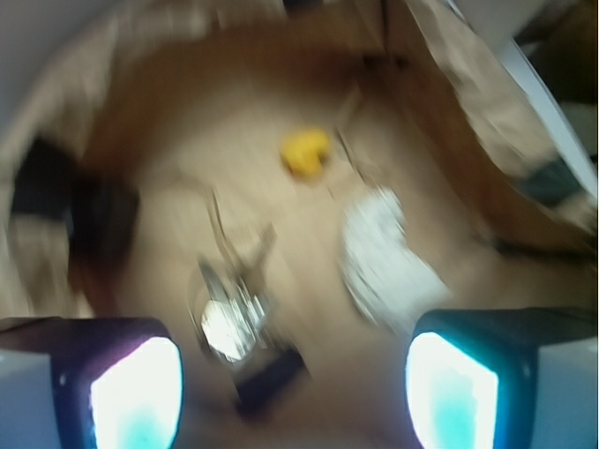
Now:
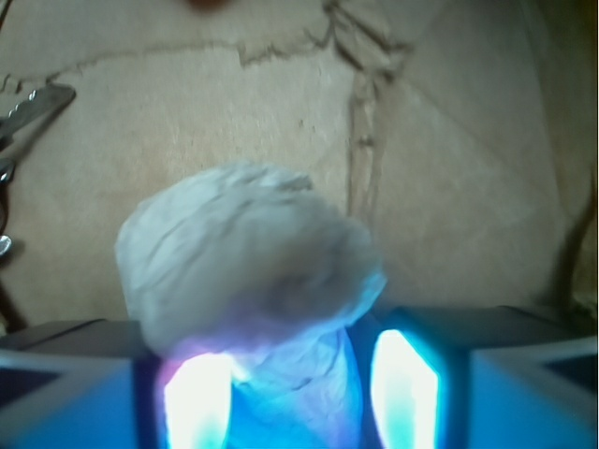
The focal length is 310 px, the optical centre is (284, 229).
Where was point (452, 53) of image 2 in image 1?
[400, 164]
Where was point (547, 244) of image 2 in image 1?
[459, 216]
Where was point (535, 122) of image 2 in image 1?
[438, 175]
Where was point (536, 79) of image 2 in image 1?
[434, 160]
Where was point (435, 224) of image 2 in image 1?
[416, 223]
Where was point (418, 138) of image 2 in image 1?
[399, 196]
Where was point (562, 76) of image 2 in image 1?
[443, 155]
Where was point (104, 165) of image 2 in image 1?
[292, 243]
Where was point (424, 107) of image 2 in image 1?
[397, 185]
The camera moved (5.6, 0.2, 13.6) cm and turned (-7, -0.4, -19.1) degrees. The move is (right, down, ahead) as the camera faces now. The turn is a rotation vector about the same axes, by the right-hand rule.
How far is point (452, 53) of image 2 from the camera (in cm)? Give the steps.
Match in image 1: (400, 164)
Lens distortion: too large to triangulate
Depth ≈ 7.5 cm
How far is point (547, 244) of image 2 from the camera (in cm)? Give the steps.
Match in image 1: (459, 216)
Lens distortion: too large to triangulate
Depth ≈ 7.7 cm
